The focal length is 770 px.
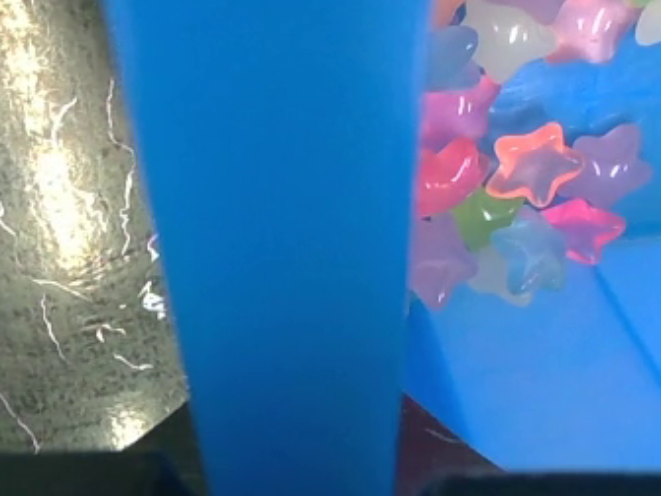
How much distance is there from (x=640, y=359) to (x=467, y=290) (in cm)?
3.9

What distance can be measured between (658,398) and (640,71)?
6.7 centimetres

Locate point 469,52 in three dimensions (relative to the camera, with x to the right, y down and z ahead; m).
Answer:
(0.027, -0.038, 0.148)

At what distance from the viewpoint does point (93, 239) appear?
221 mm

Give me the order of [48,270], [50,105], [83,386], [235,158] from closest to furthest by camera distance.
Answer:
1. [235,158]
2. [50,105]
3. [48,270]
4. [83,386]

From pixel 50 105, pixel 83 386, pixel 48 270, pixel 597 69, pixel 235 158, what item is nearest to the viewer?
pixel 235 158

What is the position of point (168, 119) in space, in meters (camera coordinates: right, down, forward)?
(-0.007, -0.006, 0.034)

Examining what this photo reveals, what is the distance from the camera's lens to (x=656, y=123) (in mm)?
166

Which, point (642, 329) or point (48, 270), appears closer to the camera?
point (642, 329)

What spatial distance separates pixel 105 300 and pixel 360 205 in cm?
20.8

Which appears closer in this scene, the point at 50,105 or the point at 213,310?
the point at 213,310

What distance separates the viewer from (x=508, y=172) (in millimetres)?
163

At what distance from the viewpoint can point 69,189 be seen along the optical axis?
8.35 inches

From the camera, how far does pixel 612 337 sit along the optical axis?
0.544ft

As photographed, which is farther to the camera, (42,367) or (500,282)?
(42,367)

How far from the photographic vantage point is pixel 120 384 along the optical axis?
9.85 inches

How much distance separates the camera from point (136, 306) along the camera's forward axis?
23.6cm

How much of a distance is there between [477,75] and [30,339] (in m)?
0.16

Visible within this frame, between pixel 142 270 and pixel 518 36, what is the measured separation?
0.13 m

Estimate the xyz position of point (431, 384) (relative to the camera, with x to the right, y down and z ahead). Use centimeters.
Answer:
(2.1, 2.8, 15.7)

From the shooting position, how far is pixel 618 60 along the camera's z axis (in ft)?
0.51

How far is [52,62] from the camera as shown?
0.19 metres
